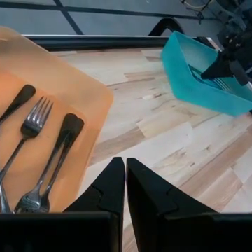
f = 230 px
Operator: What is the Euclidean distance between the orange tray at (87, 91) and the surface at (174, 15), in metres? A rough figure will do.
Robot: 3.55
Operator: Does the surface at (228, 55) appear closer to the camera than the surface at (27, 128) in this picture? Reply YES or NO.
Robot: NO
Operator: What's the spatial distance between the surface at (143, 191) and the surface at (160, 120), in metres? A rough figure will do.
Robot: 0.41
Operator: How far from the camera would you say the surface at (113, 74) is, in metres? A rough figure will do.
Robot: 0.48
